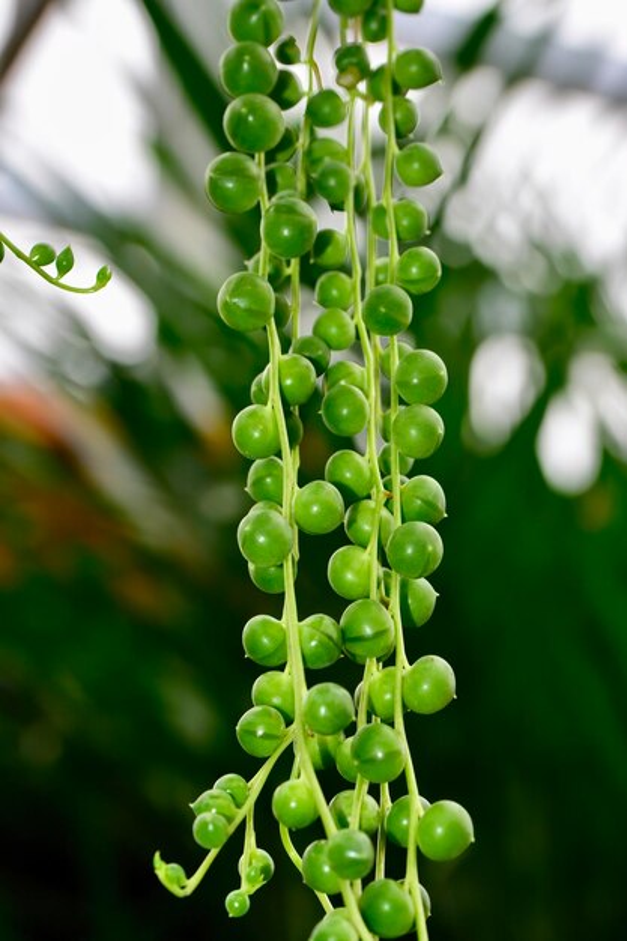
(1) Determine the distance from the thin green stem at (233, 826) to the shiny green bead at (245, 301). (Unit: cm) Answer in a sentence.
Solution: That's roughly 6.8 centimeters.
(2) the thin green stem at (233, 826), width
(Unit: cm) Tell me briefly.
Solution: 0.1 centimeters or so.
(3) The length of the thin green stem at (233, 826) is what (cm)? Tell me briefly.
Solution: around 2.6 centimeters
